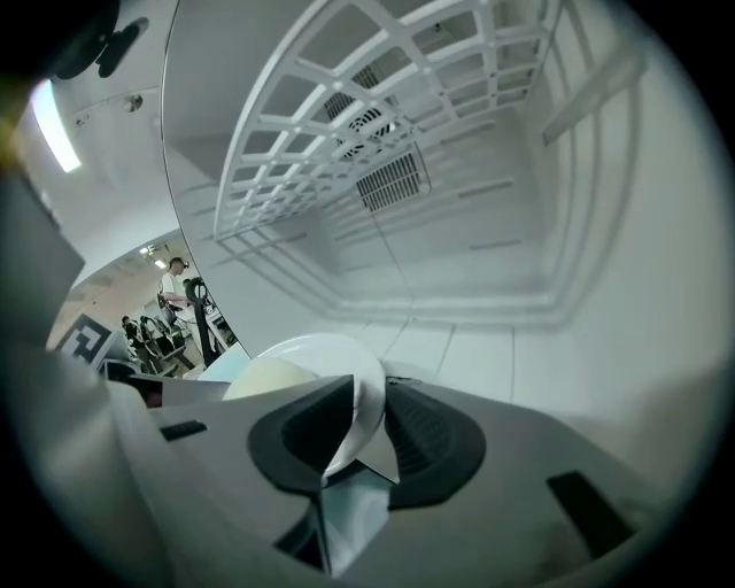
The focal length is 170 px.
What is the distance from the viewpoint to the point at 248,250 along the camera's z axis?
0.771ft

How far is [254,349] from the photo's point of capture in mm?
235

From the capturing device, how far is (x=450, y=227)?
184 millimetres

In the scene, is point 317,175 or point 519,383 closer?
point 519,383

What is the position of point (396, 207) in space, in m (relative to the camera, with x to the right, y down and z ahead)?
(0.037, -0.109, 0.209)

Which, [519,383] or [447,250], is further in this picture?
[447,250]

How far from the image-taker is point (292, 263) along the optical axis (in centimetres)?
28.8

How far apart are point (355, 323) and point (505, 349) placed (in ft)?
0.702

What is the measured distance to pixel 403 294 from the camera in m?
0.270

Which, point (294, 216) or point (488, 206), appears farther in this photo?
point (294, 216)

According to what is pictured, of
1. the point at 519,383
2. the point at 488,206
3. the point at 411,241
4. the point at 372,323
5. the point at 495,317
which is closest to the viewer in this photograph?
the point at 519,383

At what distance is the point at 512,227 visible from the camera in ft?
0.469

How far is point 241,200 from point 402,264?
210 millimetres

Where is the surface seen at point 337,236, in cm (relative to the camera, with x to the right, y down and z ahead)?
(-5.4, -9.8, 29.1)

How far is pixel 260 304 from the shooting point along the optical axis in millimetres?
246

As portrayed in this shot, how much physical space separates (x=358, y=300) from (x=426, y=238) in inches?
7.11

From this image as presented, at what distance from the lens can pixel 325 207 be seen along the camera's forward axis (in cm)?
27.3

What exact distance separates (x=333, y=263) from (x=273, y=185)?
205 mm

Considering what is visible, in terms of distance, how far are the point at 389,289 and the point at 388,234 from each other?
3.56 inches

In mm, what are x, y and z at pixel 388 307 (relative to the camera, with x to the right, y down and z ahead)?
(35, 26, 288)

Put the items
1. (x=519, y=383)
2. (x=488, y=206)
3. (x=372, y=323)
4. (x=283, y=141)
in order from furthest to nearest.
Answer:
(x=372, y=323) > (x=488, y=206) > (x=519, y=383) > (x=283, y=141)

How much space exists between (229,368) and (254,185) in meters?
0.523

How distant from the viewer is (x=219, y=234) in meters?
0.182
